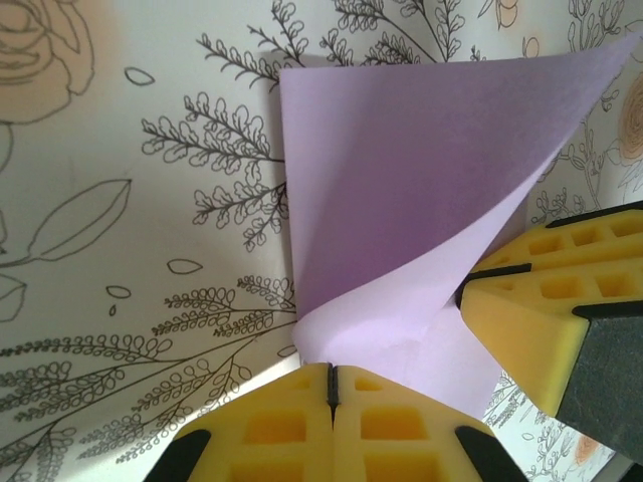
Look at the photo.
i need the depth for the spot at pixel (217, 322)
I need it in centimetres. That's 9.0 centimetres.
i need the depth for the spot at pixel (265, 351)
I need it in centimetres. That's 9.9 centimetres.
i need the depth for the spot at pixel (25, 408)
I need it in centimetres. That's 7.3 centimetres.
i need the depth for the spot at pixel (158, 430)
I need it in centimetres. That's 8.9 centimetres.
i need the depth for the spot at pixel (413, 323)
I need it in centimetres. That's 10.9 centimetres.
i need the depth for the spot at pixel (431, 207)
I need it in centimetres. That's 9.1 centimetres.
